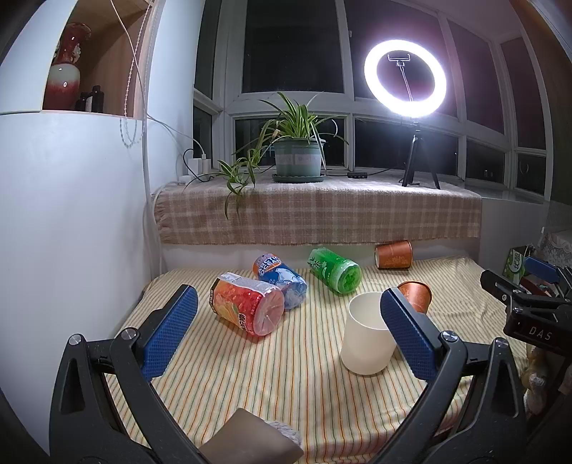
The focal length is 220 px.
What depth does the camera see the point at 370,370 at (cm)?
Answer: 22.1 centimeters
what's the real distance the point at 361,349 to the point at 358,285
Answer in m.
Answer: 0.212 meters
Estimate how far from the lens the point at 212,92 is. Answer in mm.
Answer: 1011 millimeters
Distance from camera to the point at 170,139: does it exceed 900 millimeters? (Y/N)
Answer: N
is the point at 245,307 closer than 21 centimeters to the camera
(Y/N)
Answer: N
